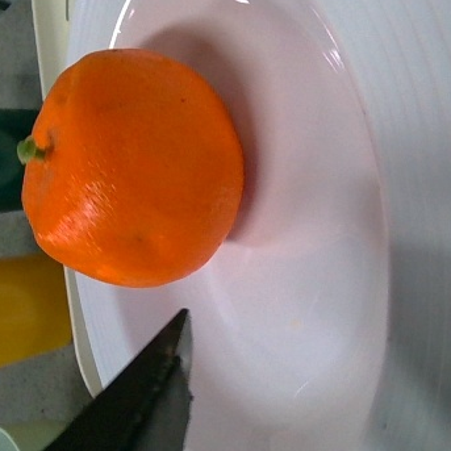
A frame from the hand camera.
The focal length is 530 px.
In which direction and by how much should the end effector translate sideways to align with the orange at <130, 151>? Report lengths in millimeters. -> left 45
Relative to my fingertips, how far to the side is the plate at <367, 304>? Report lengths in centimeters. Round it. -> right 2
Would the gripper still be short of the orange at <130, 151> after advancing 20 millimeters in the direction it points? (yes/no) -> Yes.
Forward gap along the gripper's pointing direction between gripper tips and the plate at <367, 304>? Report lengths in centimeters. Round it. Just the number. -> 3
